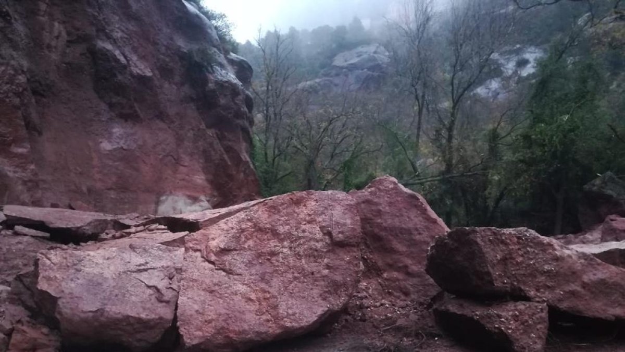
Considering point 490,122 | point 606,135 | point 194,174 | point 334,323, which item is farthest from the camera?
point 490,122

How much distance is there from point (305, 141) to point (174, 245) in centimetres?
1242

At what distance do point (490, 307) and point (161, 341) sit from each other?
234cm

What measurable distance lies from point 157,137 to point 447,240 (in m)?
6.89

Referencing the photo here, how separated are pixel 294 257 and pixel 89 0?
262 inches

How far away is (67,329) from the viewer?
3582 mm

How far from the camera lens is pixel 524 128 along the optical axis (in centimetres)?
1501

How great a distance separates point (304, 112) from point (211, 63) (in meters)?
6.27

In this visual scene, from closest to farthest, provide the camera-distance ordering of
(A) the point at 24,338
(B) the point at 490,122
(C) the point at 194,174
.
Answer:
(A) the point at 24,338, (C) the point at 194,174, (B) the point at 490,122

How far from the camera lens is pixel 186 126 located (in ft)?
34.2

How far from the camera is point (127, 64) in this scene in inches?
360

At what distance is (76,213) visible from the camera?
18.3ft

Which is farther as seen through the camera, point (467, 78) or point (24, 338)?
point (467, 78)

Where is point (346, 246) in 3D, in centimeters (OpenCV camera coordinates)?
(28, 58, 441)

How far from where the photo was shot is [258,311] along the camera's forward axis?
3865mm

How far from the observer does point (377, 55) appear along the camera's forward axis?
129 feet

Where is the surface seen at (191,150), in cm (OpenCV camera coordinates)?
(-236, -50, 1043)

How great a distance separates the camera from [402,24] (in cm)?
2055

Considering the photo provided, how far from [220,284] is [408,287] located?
1790mm

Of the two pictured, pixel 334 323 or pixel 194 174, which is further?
pixel 194 174

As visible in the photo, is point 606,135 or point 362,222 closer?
point 362,222

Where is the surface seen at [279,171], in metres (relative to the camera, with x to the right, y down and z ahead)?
(-1.05, -0.13, 16.84)

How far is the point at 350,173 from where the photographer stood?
54.1 feet
